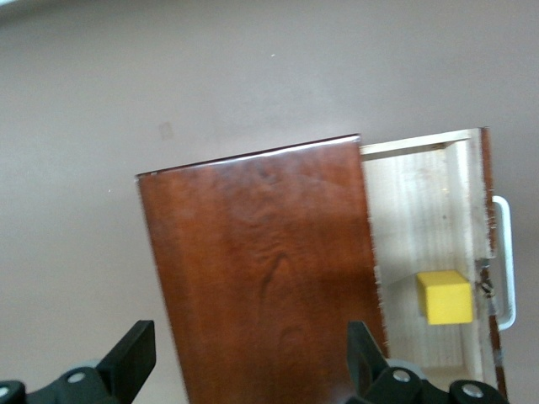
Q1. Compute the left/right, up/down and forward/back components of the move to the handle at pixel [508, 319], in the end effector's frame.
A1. Right: 299 mm; down: 97 mm; forward: 224 mm

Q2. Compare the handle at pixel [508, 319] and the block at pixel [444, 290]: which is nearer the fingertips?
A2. The block

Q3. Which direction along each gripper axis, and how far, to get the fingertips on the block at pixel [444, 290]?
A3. Right: 211 mm; down: 56 mm; forward: 211 mm

